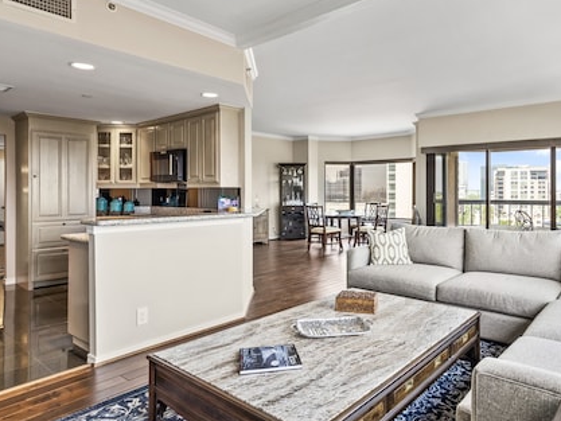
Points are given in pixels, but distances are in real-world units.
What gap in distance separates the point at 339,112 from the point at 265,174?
3.45 meters

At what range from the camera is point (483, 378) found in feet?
4.19

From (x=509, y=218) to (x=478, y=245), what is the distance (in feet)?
10.3

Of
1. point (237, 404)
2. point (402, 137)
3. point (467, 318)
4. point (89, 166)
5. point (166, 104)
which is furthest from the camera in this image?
point (402, 137)

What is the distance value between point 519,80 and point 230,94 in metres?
3.43

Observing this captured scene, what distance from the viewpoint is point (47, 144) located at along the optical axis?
550cm

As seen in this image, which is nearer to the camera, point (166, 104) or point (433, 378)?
point (433, 378)

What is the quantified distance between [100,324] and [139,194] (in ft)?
12.5

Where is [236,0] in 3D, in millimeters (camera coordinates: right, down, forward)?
(-296, -1455, 2772)

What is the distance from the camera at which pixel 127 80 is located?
3.53 m

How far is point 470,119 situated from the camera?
6128 mm

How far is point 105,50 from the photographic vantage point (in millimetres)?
2767

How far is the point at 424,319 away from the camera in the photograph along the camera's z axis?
7.68 feet

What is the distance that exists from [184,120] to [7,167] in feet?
8.33

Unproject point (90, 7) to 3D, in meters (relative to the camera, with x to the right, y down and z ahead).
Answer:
(-1.18, -1.29, 2.64)

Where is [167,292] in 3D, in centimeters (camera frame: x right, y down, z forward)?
(-90, 66, 346)

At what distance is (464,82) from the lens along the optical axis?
467 cm

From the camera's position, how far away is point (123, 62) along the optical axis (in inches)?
119

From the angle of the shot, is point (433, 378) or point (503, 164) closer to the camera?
point (433, 378)

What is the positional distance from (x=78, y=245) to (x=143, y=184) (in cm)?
283

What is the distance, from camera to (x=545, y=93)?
16.7 ft

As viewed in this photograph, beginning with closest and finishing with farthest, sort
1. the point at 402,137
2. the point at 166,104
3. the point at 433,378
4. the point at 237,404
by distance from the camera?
the point at 237,404 → the point at 433,378 → the point at 166,104 → the point at 402,137

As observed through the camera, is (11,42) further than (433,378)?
Yes
